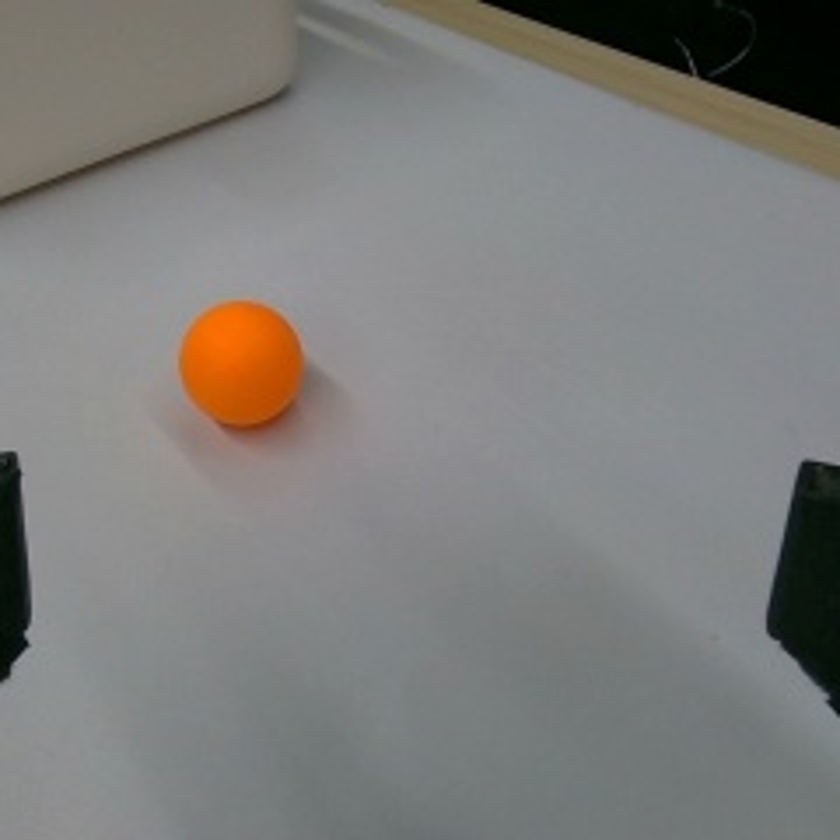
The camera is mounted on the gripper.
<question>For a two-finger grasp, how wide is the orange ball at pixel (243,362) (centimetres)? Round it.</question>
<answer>4 centimetres.</answer>
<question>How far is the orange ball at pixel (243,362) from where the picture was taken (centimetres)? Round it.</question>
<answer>23 centimetres.</answer>
